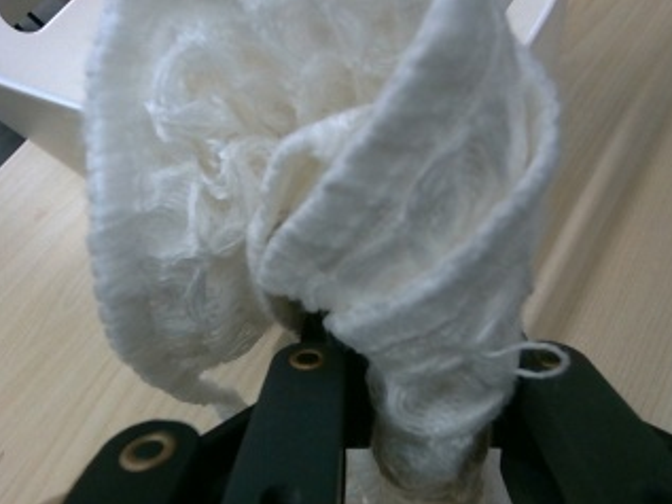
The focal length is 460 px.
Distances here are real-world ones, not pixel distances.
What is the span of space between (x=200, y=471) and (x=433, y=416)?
34 millimetres

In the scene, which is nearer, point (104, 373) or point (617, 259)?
point (617, 259)

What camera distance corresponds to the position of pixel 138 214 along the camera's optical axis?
7.8 centimetres

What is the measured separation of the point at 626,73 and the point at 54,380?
0.351 m

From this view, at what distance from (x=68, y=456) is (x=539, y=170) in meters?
0.265

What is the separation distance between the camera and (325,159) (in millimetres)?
65

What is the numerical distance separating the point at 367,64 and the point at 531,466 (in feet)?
0.204

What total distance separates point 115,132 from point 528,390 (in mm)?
77

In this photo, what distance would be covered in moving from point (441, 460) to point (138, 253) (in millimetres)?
60

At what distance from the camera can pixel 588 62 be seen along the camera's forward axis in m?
0.242

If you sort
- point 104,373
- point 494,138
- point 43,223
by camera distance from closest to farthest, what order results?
point 494,138 → point 104,373 → point 43,223

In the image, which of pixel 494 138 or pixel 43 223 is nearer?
pixel 494 138

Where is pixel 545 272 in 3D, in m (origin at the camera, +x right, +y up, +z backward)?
(0.093, -0.009, -0.198)

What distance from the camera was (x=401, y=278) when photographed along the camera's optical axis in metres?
0.064

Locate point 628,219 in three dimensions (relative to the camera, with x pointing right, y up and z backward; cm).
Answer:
(13.0, 1.5, -19.6)

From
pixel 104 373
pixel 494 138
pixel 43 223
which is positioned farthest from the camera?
pixel 43 223

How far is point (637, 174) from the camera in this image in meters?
0.204

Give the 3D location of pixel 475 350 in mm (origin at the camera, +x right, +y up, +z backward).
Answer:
(20, -14, -65)

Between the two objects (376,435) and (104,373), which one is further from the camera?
(104,373)

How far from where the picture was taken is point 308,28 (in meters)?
0.070

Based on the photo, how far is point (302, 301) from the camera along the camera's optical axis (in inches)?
2.87

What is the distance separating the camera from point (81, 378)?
0.844 ft

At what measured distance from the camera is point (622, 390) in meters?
0.168
